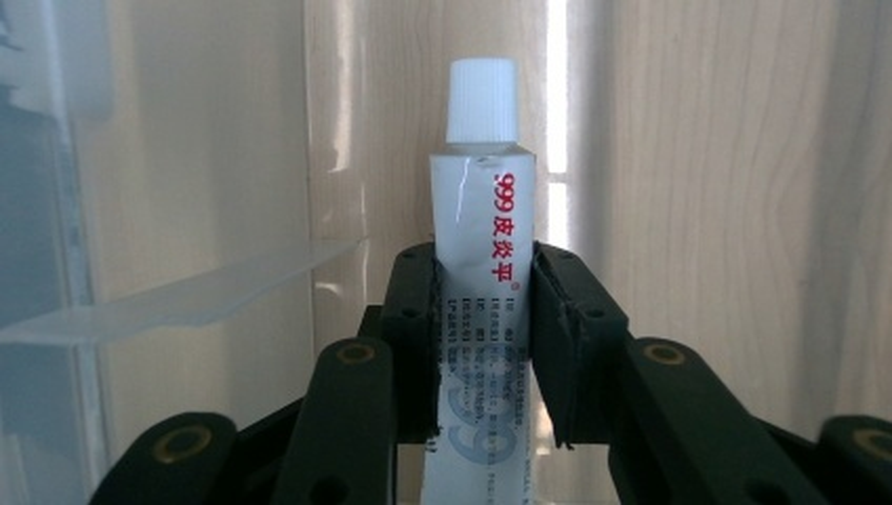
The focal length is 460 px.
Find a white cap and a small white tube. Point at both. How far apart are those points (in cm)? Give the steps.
White cap: pixel (480, 83), depth ≈ 9.2 cm
Small white tube: pixel (484, 167), depth ≈ 8.9 cm
Offset in the image plane ≈ 1.8 cm
Depth offset = 9.2 - 8.9 = 0.3 cm
Straight-line distance = sqrt(offset in the image plane^2 + depth offset^2) = sqrt(1.8^2 + 0.3^2) = 1.8 cm
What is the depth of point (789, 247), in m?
0.147
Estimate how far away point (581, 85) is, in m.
0.142
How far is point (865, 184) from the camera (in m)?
0.144
